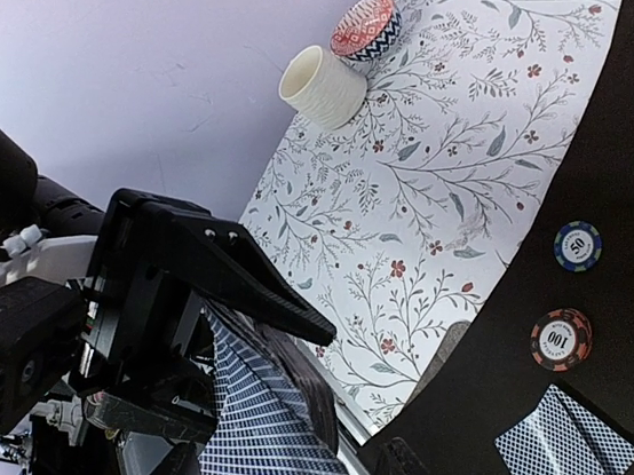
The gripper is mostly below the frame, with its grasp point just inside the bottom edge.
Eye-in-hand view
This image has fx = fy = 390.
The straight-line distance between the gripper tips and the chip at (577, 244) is 27 centimeters.
